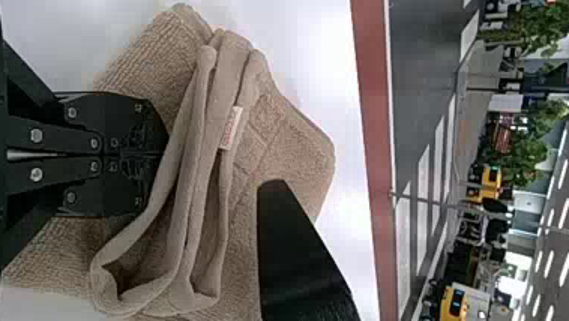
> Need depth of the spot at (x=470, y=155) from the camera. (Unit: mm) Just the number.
9108
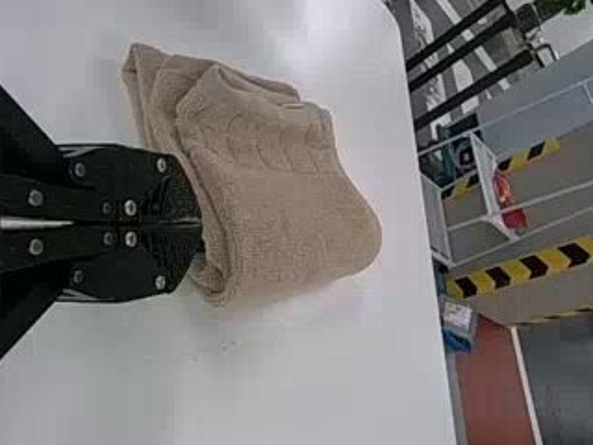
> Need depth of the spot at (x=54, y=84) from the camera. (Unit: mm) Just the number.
280
